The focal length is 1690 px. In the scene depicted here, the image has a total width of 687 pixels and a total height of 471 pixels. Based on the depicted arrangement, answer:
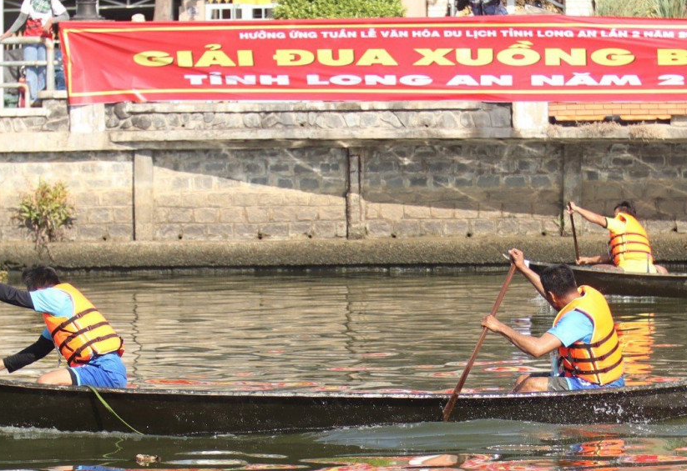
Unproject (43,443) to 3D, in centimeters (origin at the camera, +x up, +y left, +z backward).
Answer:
(-150, 215, -1232)

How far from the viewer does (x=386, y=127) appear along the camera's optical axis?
75.9 feet

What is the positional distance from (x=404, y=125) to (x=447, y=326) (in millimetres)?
5843

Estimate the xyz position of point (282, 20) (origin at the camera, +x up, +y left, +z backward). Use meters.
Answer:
(3.00, 0.84, -23.58)

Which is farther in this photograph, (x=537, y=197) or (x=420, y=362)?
(x=537, y=197)

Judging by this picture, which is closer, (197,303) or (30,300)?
(30,300)

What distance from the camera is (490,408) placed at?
11.8 meters

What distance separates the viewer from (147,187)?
23.8 m

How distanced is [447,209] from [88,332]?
11844 millimetres

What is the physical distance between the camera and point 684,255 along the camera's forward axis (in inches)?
905

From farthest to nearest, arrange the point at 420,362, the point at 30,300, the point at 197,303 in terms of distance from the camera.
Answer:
the point at 197,303, the point at 420,362, the point at 30,300

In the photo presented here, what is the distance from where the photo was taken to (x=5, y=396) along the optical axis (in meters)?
12.2

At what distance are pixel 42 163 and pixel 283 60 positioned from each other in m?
3.70

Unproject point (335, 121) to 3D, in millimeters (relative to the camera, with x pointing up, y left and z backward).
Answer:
(1567, 111, -23181)

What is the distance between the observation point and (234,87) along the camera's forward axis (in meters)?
23.2

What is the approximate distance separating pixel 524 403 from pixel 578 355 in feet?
2.03

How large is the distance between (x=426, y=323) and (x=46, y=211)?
294 inches

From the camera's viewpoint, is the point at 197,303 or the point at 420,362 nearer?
the point at 420,362

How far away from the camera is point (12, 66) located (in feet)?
78.8

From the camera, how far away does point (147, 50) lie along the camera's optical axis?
75.8 ft

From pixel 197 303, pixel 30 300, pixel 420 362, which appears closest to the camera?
pixel 30 300

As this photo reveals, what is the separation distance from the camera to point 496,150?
23680 millimetres

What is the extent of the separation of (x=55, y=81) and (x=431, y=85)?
211 inches
